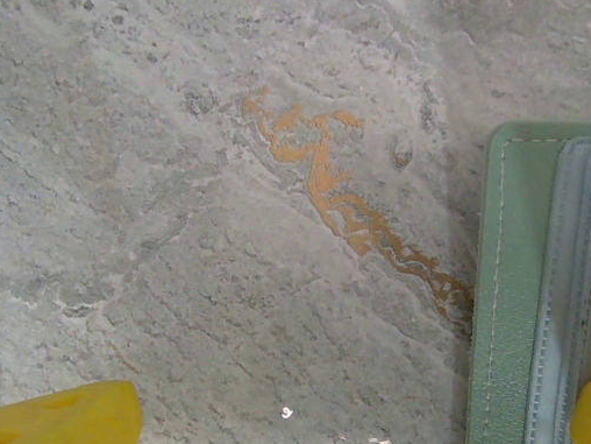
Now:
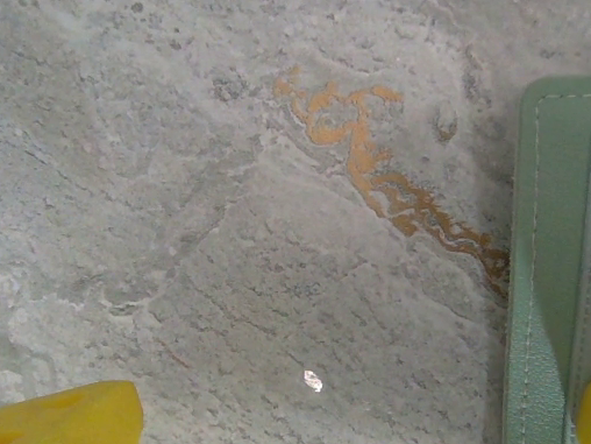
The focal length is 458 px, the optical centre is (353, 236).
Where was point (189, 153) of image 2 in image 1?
[156, 161]
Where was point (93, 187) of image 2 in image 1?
[59, 187]
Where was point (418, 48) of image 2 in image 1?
[380, 79]
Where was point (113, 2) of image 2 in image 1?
[95, 13]
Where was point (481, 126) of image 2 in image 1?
[434, 155]
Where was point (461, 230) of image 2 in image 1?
[411, 252]
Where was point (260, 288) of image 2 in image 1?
[215, 297]
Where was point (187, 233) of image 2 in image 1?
[148, 239]
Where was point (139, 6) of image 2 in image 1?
[119, 18]
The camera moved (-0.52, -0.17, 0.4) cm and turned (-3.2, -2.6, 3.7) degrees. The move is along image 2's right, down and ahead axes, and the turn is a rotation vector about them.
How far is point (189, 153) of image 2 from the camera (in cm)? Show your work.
Match in image 1: (156, 161)
Lens distortion: small
With the camera's turn undone = (156, 161) rotated by (3.2, 2.6, -3.7) degrees = (173, 148)
Disparity in x = 173 − 189 = -16 px
Pixels from centre = 173 − 353 = -180 px
Depth = (focal length × move right − pixels from centre × move ahead) / disparity = (458 × (-0.52) − (-180) × 0.4) / (-16) = (-238.16 − (-72)) / (-16) = -166.16 / (-16) = 10.4 cm
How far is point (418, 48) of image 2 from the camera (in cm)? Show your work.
Match in image 1: (380, 79)
Lens distortion: small
With the camera's turn undone = (380, 79) rotated by (3.2, 2.6, -3.7) degrees = (390, 47)
Disparity in x = 390 − 418 = -28 px
Pixels from centre = 390 − 353 = 37 px
Depth = (focal length × move right − pixels from centre × move ahead) / disparity = (458 × (-0.52) − 37 × 0.4) / (-28) = (-238.16 − 14.8) / (-28) = -252.96 / (-28) = 9.0 cm
